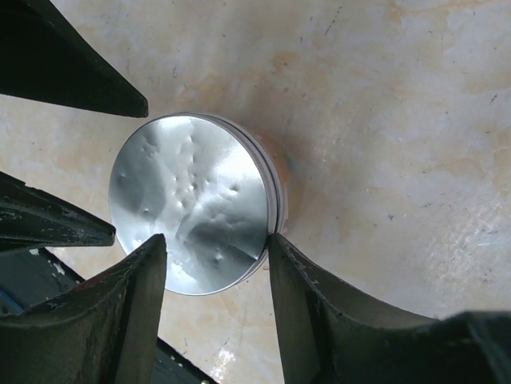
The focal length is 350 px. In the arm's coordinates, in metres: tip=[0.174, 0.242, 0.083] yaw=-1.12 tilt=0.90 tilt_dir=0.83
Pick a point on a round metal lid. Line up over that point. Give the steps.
Round metal lid: pixel (187, 194)
Spot straight below the gripper: (217, 240)
Offset right in the image ≈ -0.014 m
Offset up in the image ≈ 0.019 m
Image right, in the arm's axes = (cos(yaw), sin(yaw)) = (cos(-1.12), sin(-1.12)) = (0.436, -0.900)
Image up, in the arm's axes = (-sin(yaw), cos(yaw)) = (0.900, 0.436)
Move = offset right * image right + offset up * image up = -0.014 * (0.436, -0.900) + 0.019 * (0.900, 0.436) = (0.011, 0.021) m
Target = tip + move = (0.174, 0.242) + (0.011, 0.021) = (0.185, 0.263) m
Distance to move = sqrt(0.011^2 + 0.021^2) = 0.024 m
Already lined up (within 0.02 m)? 0.024 >= 0.02, so no
